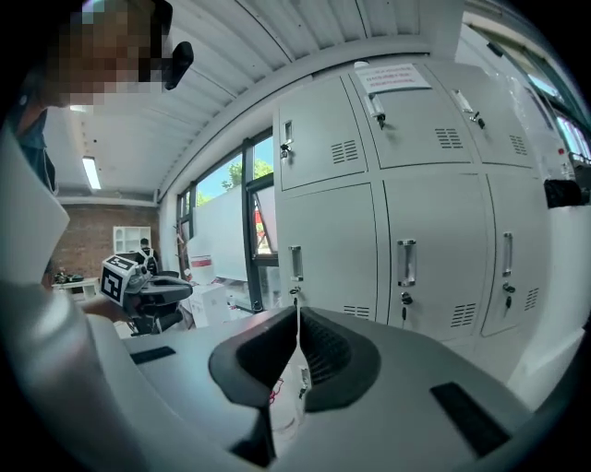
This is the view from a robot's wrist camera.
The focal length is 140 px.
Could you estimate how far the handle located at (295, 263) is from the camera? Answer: Roughly 42.9 cm
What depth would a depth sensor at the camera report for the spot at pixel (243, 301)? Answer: Roughly 182.3 cm
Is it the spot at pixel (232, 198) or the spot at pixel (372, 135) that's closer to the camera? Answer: The spot at pixel (372, 135)
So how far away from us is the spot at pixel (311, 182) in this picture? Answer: Roughly 39.9 cm
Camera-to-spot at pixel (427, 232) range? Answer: Roughly 25.7 cm
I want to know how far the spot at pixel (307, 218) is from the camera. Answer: Roughly 40.5 cm
